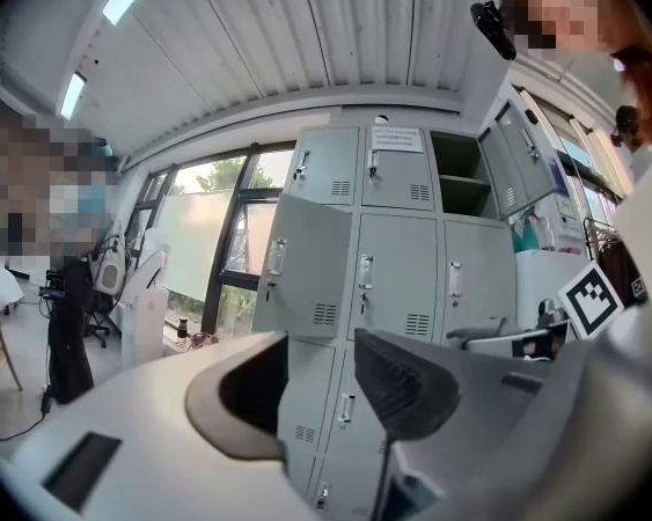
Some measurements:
distance from the point at (246, 279) to the open door at (309, 281) is roughly 1058 mm
The point at (410, 130) lies at a distance from the point at (180, 227) of about 2473 mm.
Taking depth into account, the point at (475, 239) and the point at (308, 117) are 1687 mm apart.
The range from the camera to the point at (410, 130) is 617 mm.
Seen from the camera, the open door at (309, 281) lies at a depth of 514 mm.
The point at (246, 279) lies at roughly 1370 mm from the camera.
Measured from the camera, the farther of the point at (475, 239) and the point at (308, 117) is the point at (308, 117).
The distance between the lens and the point at (180, 227) is 1754 mm.
